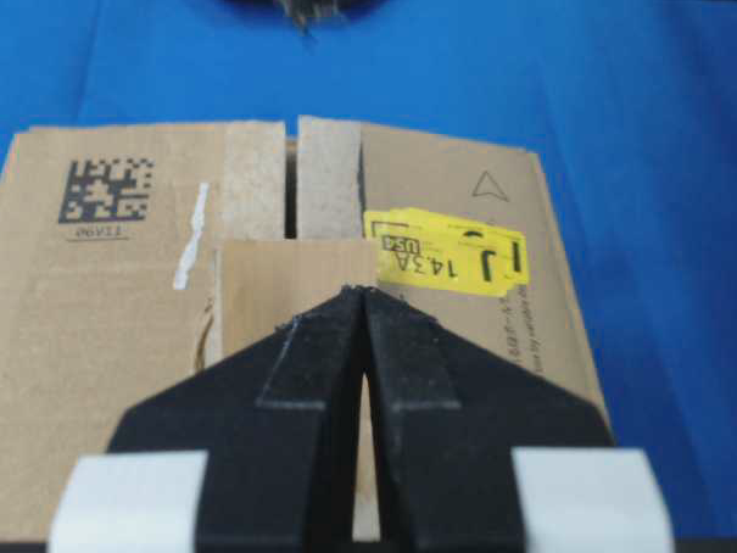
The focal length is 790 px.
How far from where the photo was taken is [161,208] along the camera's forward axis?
0.908 feet

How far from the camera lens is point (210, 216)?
0.899 feet

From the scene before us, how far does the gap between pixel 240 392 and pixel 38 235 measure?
0.194m

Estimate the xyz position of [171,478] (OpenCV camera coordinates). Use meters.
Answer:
(-0.020, 0.021, 0.081)

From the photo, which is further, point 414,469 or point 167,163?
point 167,163

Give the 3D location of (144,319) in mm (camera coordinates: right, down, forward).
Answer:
(-71, 14, 251)

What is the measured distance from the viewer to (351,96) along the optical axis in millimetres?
506

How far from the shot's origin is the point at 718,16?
604 mm

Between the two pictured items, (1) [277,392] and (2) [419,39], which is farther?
(2) [419,39]

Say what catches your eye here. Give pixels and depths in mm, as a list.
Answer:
- yellow sticker (447, 256): 287 mm
- seams (292, 179): 296 mm

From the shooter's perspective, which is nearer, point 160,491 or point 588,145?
point 160,491

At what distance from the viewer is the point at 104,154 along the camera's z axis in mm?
293

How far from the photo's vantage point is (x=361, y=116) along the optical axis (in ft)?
1.631

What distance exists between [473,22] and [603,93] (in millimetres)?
106

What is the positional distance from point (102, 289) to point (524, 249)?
0.499 ft

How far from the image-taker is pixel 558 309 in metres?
0.285

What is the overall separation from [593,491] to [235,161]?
227mm

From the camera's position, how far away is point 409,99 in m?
0.510
